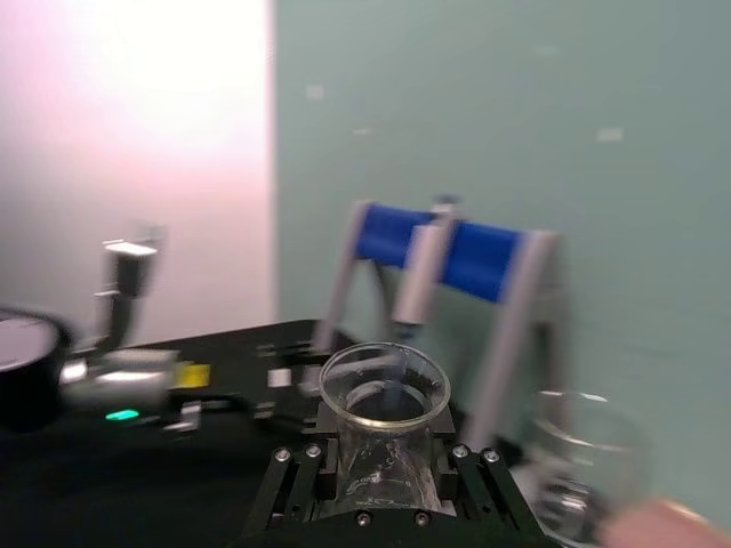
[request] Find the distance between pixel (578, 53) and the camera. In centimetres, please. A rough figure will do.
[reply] Approximately 43 centimetres.
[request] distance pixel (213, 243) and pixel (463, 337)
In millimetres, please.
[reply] It's about 676 millimetres.
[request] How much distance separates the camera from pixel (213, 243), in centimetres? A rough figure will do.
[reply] 105 centimetres.
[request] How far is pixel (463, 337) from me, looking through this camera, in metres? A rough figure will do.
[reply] Approximately 0.61 metres.
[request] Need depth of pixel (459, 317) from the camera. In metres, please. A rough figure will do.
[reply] 0.61 metres from the camera.
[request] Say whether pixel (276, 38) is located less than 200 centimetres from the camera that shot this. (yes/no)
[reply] yes
